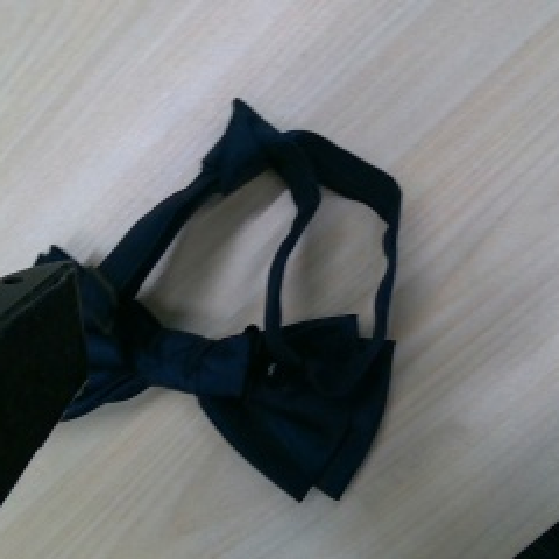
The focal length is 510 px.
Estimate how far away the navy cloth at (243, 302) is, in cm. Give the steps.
True size ≈ 8.4 cm
Edges: (206, 412), (303, 130)
Apparent size = √((303 − 206)² + (412 − 130)²) = 298 px
Depth = focal length × true size ÷ apparent size = 510 × 8.4 ÷ 298 = 14.4 cm
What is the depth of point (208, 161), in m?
0.15
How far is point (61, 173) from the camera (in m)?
0.17
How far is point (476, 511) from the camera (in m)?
0.15
